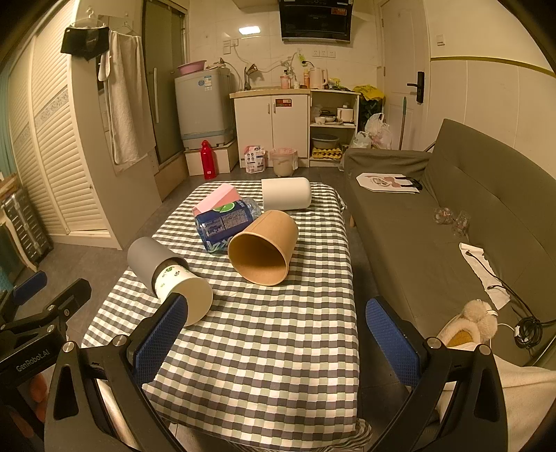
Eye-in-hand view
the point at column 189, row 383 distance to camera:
0.183 m
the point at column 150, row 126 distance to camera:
1.295 m
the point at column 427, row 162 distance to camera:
1.024 m
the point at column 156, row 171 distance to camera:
1.565 m
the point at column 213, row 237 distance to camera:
0.336 m
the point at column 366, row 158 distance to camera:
1.105 m
